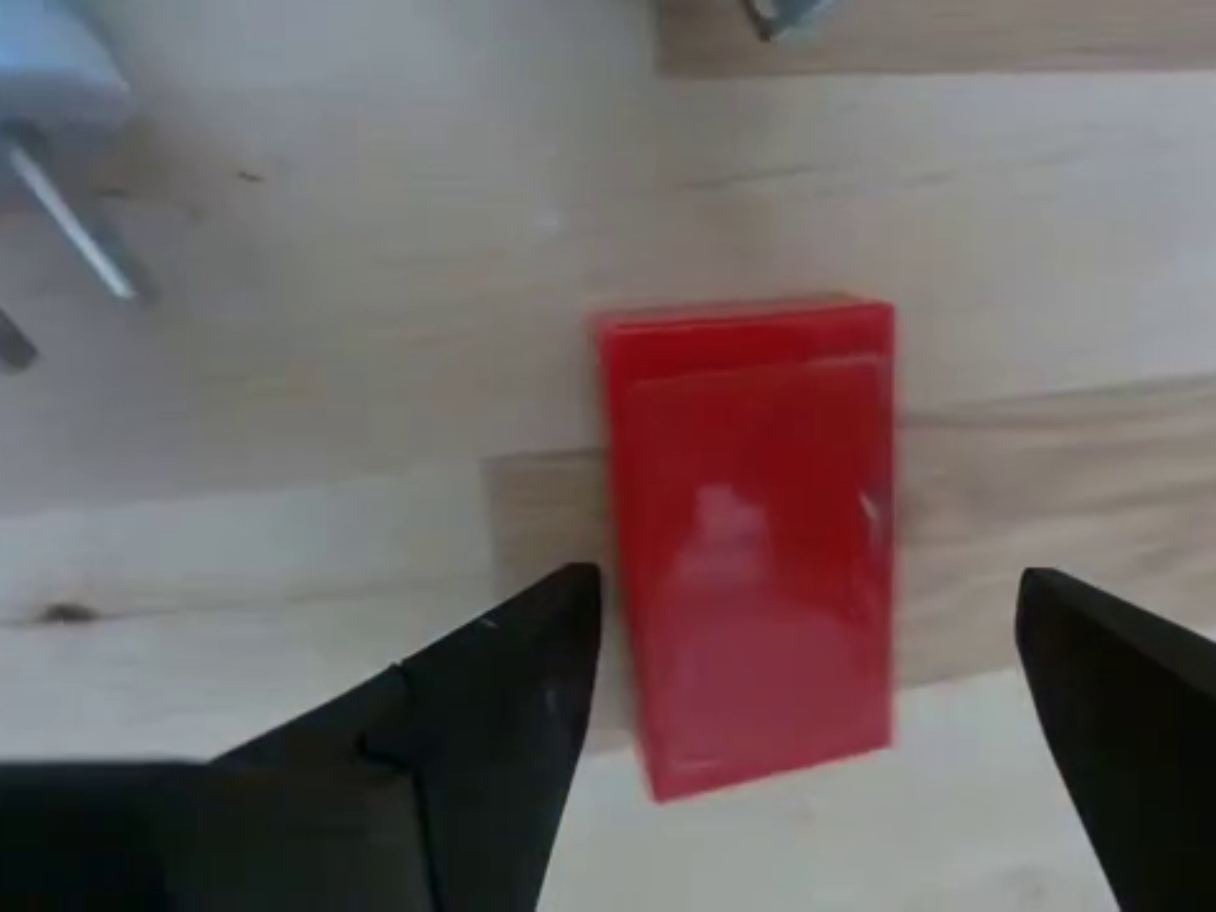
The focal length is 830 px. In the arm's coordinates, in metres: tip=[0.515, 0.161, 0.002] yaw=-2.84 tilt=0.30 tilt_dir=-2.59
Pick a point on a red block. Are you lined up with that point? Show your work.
Red block: at (751, 538)
Spot straight below the gripper: (812, 602)
Gap right in the image ~ -0.010 m
Gap up in the image ~ 0.014 m
Image right, in the arm's axes = (cos(yaw), sin(yaw)) = (cos(-2.84), sin(-2.84)) = (-0.955, -0.297)
Image up, in the arm's axes = (-sin(yaw), cos(yaw)) = (0.297, -0.955)
Move = gap right * image right + gap up * image up = -0.010 * (-0.955, -0.297) + 0.014 * (0.297, -0.955) = (0.014, -0.010) m
Goal = tip + move = (0.515, 0.161) + (0.014, -0.010) = (0.529, 0.151) m
Distance to move = sqrt(0.014**2 + (-0.010)**2) = 0.017 m
Lined up (within 0.02 m)? 0.017 < 0.02, so yes
